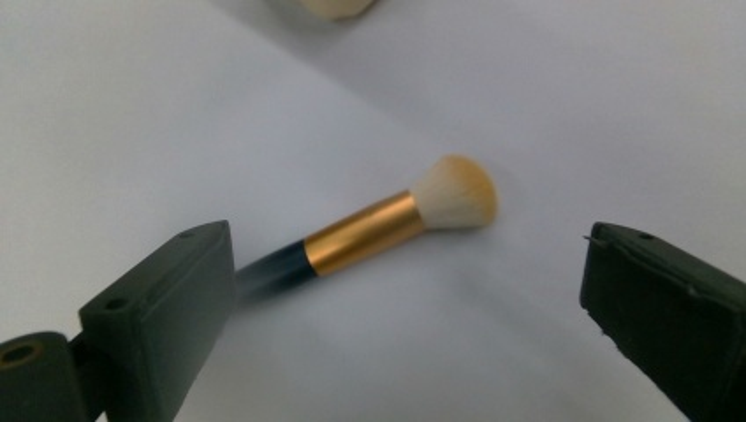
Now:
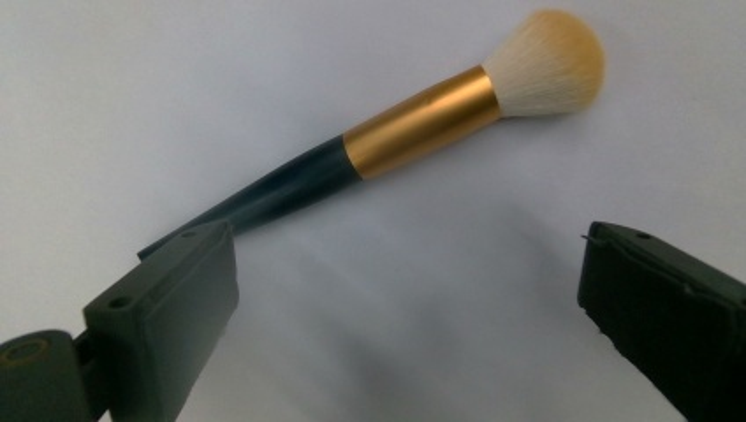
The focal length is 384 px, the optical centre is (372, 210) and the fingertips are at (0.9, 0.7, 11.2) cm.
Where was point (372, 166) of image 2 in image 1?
[325, 264]
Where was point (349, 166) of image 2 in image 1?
[307, 263]
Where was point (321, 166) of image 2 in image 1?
[285, 262]
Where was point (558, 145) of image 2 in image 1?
[474, 251]
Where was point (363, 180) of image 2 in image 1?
[318, 276]
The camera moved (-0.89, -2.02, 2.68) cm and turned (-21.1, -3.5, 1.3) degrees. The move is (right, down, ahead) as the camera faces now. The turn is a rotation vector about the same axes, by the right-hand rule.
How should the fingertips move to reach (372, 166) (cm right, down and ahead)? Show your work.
Same point in image 1: (325, 264)
Lens distortion: small
Without the rotation = (325, 264) rotated by (21.1, 3.5, -1.3) degrees = (348, 122)
Disparity in y = 122 - 166 = -44 px
Pixels from centre = 122 - 210 = -88 px
Depth = (focal length * move down - pixels from centre * move ahead) / disparity = (384 * (-2.02) - (-88) * 2.68) / (-44) = (-775.68 - (-235.84)) / (-44) = -539.84 / (-44) = 12.3 cm
Right of the camera = (x - centre x) * depth / focal length = (372 - 372) * 12.3 / 384 = 0.0 cm
Down from the camera = (y - centre y) * depth / focal length = (166 - 210) * 12.3 / 384 = -1.4 cm
Offset = (right, down, depth) - fingertips = (0.0, -1.4, 12.3) - (0.9, 0.7, 11.2) = (-0.9, -2.1, 1.1) cm
Between the fingers? no
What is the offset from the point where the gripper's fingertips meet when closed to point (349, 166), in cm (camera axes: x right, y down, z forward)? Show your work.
Same point in image 1: (307, 263)
Lens distortion: small
Without the rotation = (307, 263) rotated by (21.1, 3.5, -1.3) degrees = (330, 121)
Disparity in y = 121 - 166 = -45 px
Pixels from centre = 121 - 210 = -89 px
Depth = (focal length * move down - pixels from centre * move ahead) / disparity = (384 * (-2.02) - (-89) * 2.68) / (-45) = (-775.68 - (-238.52)) / (-45) = -537.16 / (-45) = 11.9 cm
Right of the camera = (x - centre x) * depth / focal length = (349 - 372) * 11.9 / 384 = -0.7 cm
Down from the camera = (y - centre y) * depth / focal length = (166 - 210) * 11.9 / 384 = -1.4 cm
Offset = (right, down, depth) - fingertips = (-0.7, -1.4, 11.9) - (0.9, 0.7, 11.2) = (-1.6, -2.1, 0.7) cm
Between the fingers? maybe
